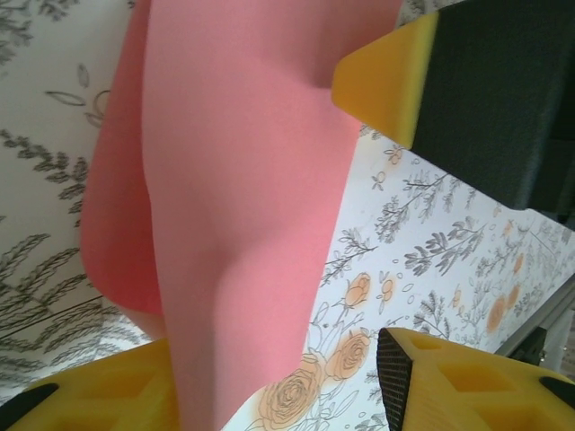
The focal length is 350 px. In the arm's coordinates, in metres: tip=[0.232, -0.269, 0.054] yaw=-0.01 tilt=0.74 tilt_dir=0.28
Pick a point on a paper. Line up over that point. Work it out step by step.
Paper: at (243, 206)
Going straight down, the gripper lands at: (231, 298)
Offset right in the image ≈ 0.009 m
Offset up in the image ≈ 0.030 m
Image right, in the arm's axes = (cos(yaw), sin(yaw)) = (cos(-0.01), sin(-0.01)) = (1.000, -0.010)
Image up, in the arm's axes = (-sin(yaw), cos(yaw)) = (0.010, 1.000)
Move = offset right × image right + offset up × image up = 0.009 × (1.000, -0.010) + 0.030 × (0.010, 1.000) = (0.009, 0.030) m
Goal = tip + move = (0.232, -0.269) + (0.009, 0.030) = (0.241, -0.239) m
Distance to move = √(0.009² + 0.030²) = 0.031 m
Lined up already (within 0.02 m)? 0.031 ≥ 0.02, so no
